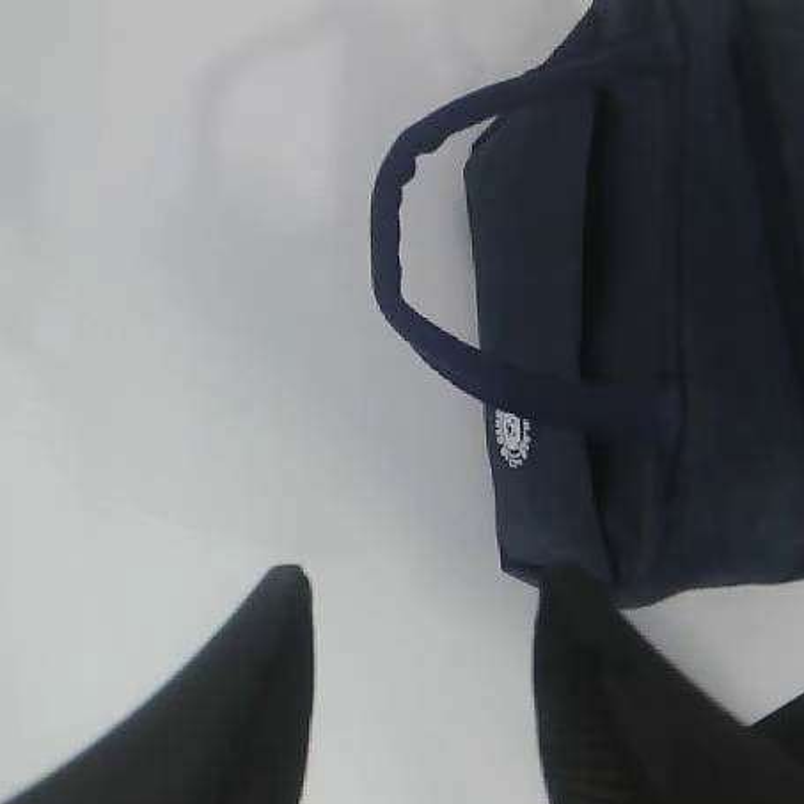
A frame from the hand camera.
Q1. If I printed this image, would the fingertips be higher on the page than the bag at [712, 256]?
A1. no

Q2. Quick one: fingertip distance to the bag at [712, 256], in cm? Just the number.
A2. 19

